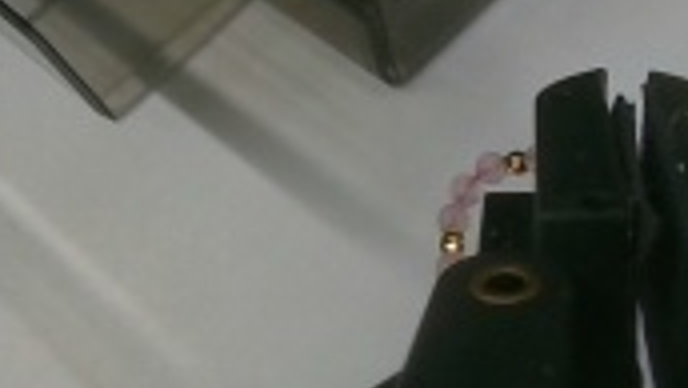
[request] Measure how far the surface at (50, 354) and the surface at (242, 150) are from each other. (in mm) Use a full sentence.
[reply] The real-world distance between the surface at (50, 354) and the surface at (242, 150) is approximately 71 mm.
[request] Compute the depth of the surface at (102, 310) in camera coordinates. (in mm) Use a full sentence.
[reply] From the viewpoint of this photo, the surface at (102, 310) is 249 mm away.
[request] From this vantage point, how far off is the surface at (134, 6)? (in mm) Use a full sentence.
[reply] The camera sees the surface at (134, 6) at a depth of 180 mm.
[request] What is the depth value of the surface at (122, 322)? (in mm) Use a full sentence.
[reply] The estimated depth of the surface at (122, 322) from the camera is 246 mm.
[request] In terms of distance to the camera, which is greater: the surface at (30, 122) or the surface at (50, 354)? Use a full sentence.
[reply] Of the pair the surface at (30, 122) and the surface at (50, 354), the one farther out is the surface at (30, 122).
